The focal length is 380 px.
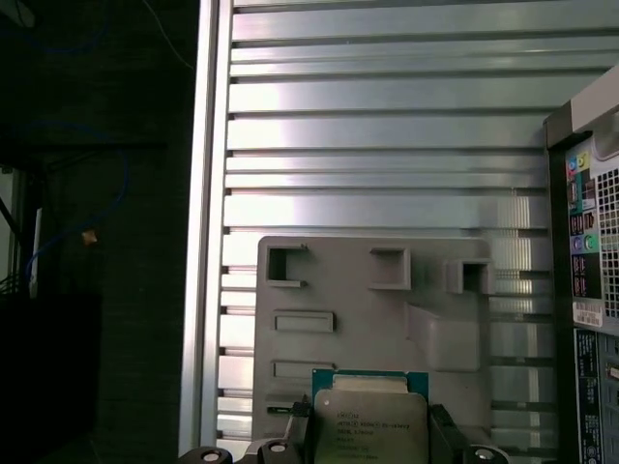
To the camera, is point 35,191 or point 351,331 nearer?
point 351,331

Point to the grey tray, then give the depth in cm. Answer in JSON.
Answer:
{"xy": [338, 291], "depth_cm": 36.4}

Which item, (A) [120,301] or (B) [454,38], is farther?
(A) [120,301]

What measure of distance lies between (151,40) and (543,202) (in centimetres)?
138.4

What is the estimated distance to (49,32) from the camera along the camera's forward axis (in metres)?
1.352

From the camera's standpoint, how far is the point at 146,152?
4.160ft

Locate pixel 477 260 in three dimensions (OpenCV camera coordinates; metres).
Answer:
(0.140, 0.020, 0.318)

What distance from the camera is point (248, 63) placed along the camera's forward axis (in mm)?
403

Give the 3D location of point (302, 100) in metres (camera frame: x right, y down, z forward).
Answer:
(-0.008, -0.140, 0.391)

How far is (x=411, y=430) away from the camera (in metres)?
0.118

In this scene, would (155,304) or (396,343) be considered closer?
(396,343)

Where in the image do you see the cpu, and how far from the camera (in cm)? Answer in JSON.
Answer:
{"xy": [369, 423], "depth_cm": 12.0}

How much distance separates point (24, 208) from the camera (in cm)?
116.1

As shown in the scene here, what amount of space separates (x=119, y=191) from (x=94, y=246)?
19.9 cm

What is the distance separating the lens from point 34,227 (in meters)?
1.042

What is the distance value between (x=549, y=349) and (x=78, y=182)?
139.4 centimetres

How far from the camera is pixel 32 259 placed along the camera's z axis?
1025 mm

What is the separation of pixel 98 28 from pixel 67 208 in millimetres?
647

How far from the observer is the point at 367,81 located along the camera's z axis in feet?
1.267
